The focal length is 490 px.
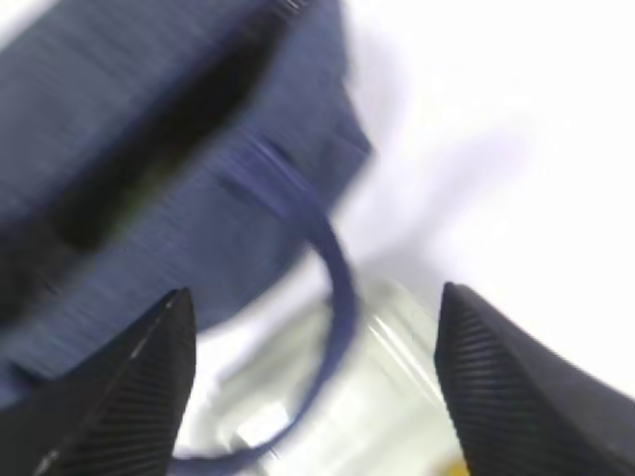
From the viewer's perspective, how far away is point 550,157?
32.4 cm

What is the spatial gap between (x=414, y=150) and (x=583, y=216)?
4.58 inches

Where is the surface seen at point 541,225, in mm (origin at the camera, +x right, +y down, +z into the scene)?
(144, 4, 319)

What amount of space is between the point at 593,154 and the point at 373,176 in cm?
14.3

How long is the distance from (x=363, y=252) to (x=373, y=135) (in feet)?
0.270

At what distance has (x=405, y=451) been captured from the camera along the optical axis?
0.958 feet

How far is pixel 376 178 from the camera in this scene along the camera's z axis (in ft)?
1.102

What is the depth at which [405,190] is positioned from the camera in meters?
0.332

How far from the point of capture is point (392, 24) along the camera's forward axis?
0.350 m

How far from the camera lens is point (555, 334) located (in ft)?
1.014

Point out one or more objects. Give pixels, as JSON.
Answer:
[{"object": "lunch box", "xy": [397, 398]}]

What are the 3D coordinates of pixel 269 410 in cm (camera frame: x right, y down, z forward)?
(-3.2, 12.0, 30.9)

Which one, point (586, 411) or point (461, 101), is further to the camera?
point (461, 101)

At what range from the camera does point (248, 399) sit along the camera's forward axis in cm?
31.1

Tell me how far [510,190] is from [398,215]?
0.075 metres

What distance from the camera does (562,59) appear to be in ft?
1.088

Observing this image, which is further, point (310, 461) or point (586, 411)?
point (310, 461)
